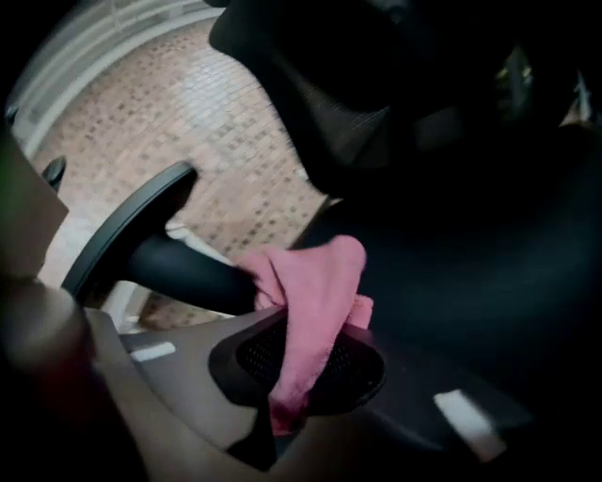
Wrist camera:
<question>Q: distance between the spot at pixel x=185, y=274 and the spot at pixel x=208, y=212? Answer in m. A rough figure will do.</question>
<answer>about 0.79 m</answer>
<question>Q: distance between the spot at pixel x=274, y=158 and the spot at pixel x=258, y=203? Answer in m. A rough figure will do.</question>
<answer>about 0.34 m</answer>
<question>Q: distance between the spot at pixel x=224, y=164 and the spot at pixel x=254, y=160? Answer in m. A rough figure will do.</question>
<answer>about 0.20 m</answer>
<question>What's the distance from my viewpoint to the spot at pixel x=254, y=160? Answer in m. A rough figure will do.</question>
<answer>about 0.85 m</answer>
